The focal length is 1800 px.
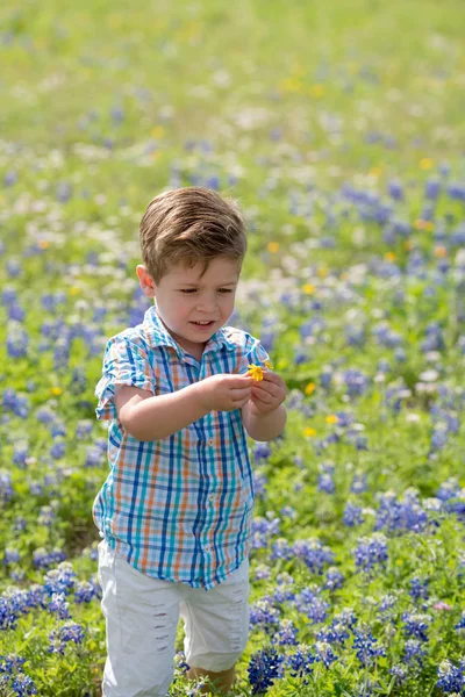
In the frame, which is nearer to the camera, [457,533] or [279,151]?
[457,533]

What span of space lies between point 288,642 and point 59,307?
250 inches

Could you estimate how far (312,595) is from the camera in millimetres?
6724

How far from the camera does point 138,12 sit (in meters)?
30.1

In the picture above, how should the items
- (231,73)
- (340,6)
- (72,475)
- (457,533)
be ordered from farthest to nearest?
(340,6)
(231,73)
(72,475)
(457,533)

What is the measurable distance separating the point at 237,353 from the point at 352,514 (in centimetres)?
226

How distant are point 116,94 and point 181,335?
17.4 metres

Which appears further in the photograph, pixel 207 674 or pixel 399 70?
pixel 399 70

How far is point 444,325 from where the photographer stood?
39.3 ft

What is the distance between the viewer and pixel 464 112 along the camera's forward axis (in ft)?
72.4

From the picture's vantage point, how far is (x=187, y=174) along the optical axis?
17386 millimetres

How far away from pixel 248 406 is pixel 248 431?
11 centimetres

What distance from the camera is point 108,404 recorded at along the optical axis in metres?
5.49

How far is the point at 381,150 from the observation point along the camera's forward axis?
1948 centimetres

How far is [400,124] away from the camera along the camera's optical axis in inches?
840

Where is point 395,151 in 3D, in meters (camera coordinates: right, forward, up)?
(1.78, 19.60, 2.15)

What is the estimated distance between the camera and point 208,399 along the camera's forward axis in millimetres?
4967

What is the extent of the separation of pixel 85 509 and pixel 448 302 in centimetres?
451

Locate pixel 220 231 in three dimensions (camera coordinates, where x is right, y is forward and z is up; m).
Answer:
(-0.04, 5.28, 0.34)

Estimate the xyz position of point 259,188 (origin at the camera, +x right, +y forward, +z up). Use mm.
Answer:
(254, 16683, 1484)

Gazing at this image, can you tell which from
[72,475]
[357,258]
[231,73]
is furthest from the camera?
[231,73]

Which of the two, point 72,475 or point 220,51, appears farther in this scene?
point 220,51

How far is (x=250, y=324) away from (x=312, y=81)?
42.0ft
